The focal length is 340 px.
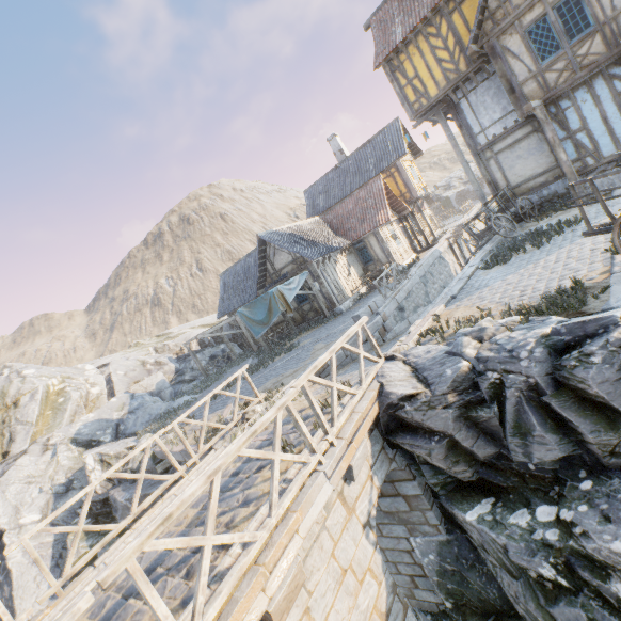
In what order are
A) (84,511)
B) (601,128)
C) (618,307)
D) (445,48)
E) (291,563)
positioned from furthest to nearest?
1. (445,48)
2. (601,128)
3. (84,511)
4. (618,307)
5. (291,563)

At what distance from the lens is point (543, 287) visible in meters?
7.33

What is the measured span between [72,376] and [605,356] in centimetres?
2703

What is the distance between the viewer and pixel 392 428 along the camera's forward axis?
6.62m

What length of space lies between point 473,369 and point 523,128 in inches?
561

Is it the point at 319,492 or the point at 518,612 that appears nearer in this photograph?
the point at 319,492

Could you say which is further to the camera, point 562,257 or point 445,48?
point 445,48

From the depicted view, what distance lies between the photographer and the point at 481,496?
260 inches

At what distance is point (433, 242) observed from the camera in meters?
28.5

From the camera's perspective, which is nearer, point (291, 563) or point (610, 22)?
point (291, 563)

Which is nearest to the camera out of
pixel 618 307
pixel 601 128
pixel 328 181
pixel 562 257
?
pixel 618 307

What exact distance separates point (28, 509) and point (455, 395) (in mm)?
18815

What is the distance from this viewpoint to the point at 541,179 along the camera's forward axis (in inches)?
598

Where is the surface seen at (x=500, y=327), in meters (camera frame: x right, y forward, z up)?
(3.34, 5.99, -0.29)

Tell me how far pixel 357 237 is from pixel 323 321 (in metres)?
7.02

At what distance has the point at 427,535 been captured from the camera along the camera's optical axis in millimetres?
7442

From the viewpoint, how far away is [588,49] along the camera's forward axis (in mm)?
11013

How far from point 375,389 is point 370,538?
2419mm

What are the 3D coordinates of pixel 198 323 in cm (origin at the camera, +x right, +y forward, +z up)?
(-1355, 4152, -161)

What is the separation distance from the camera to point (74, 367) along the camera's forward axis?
78.1ft

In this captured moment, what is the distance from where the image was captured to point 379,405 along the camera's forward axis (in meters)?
6.56

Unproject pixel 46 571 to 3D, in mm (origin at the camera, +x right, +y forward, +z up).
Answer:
(-4293, 5592, -4240)

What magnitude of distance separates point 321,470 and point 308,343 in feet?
37.4
